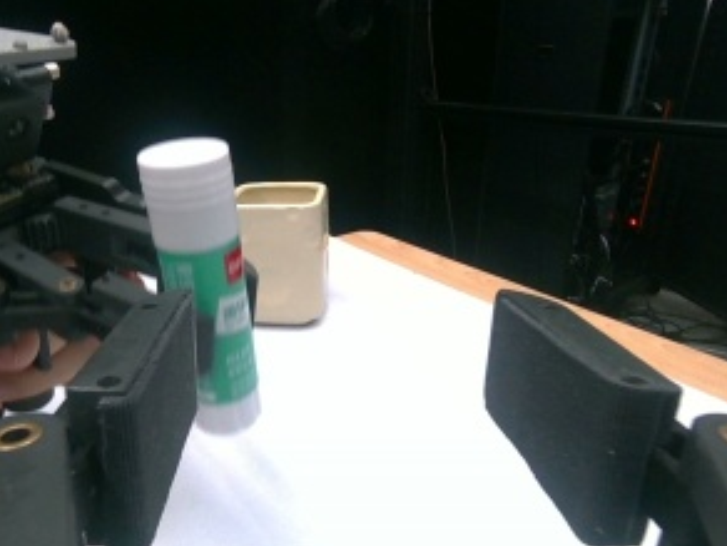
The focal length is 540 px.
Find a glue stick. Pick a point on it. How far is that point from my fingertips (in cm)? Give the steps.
Where the fingertips would meet: pixel (326, 325), depth: about 11.2 cm
Glue stick: pixel (182, 165), depth: about 14.2 cm
Forward = object depth - fingertip depth = 14.2 - 11.2 = 3.0 cm
Right of the fingertips: about -3.5 cm
Down from the fingertips: about -4.0 cm
Straight-line distance = sqrt(forward^2 + right^2 + down^2) = sqrt(3.0^2 + (-3.5)^2 + (-4.0)^2) = 6.1 cm
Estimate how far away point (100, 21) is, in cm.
96.3
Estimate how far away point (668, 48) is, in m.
1.783
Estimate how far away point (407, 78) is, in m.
1.382
